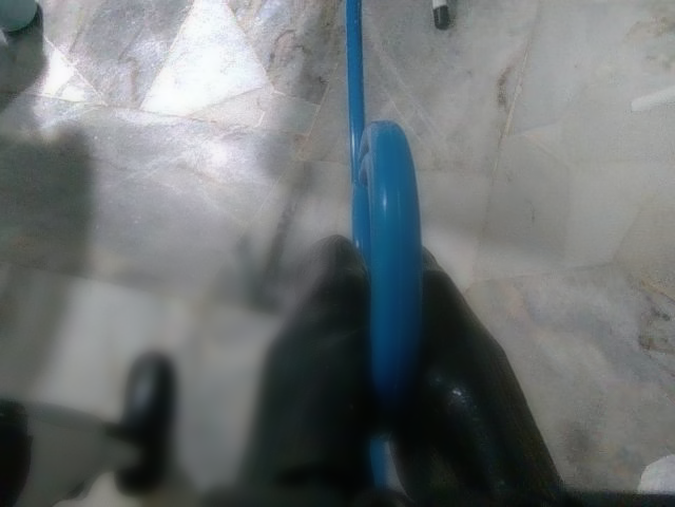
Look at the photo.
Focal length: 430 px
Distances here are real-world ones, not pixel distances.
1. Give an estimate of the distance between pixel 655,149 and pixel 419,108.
The estimated distance from pixel 419,108 to pixel 655,149 is 38.7 cm.
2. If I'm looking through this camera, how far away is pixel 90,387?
The distance from the camera to pixel 90,387 comes out to 64.8 cm.
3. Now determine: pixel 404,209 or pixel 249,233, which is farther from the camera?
Measured from the camera, the farther of pixel 404,209 and pixel 249,233 is pixel 249,233.
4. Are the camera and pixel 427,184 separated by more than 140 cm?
No.
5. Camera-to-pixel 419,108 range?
The distance from the camera to pixel 419,108 comes out to 72.8 cm.
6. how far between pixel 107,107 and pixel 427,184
The straight-line distance between pixel 107,107 and pixel 427,184 is 58.4 cm.
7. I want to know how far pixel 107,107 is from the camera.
The photo places pixel 107,107 at a depth of 76.6 cm.
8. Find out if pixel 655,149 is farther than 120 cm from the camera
No.
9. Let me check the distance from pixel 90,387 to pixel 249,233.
The straight-line distance between pixel 90,387 and pixel 249,233 is 33.3 cm.
